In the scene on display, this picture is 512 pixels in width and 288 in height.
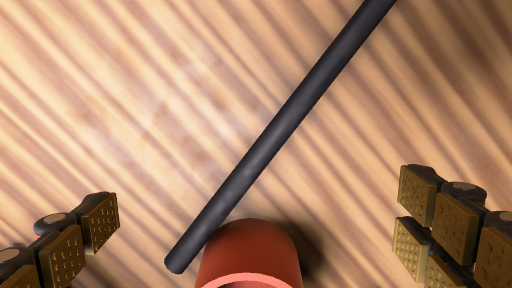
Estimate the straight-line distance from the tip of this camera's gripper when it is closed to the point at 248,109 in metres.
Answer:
0.183

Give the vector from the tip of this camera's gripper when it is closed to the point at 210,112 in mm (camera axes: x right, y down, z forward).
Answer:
(-45, -62, 172)

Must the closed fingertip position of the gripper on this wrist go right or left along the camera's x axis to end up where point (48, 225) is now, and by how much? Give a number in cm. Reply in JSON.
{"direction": "left", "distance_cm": 7.9}

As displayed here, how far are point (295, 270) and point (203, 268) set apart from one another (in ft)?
0.275

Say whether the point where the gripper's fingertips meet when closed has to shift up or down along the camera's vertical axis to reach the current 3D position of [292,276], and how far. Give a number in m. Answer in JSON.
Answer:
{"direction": "down", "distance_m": 0.083}

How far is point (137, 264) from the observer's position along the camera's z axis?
1.262ft

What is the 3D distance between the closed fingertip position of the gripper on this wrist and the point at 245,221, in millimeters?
198

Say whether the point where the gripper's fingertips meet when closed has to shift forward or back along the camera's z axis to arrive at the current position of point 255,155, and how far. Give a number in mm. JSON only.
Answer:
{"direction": "forward", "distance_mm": 162}

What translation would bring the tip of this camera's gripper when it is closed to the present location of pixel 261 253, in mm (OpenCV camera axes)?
(5, 65, 138)

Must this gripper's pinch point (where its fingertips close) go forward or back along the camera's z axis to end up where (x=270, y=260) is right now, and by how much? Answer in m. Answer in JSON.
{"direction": "forward", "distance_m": 0.131}

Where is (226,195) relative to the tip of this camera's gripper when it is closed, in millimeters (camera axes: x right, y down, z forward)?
(-29, 20, 173)

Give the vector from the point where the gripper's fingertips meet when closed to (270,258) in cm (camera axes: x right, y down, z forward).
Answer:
(1.2, 6.9, 13.4)

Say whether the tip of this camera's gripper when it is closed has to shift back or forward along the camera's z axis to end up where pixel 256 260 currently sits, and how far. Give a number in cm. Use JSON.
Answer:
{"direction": "forward", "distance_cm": 12.6}

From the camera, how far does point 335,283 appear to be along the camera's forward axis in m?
0.389

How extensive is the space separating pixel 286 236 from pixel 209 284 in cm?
11.2

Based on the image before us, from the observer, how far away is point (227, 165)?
0.353 metres

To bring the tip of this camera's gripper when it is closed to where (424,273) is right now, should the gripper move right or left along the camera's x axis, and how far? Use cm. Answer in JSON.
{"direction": "right", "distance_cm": 7.0}

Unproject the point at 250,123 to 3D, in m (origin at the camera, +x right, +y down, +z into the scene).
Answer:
(-0.005, -0.020, 0.341)

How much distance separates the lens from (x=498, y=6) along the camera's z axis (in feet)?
1.019

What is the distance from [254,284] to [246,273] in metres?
0.123
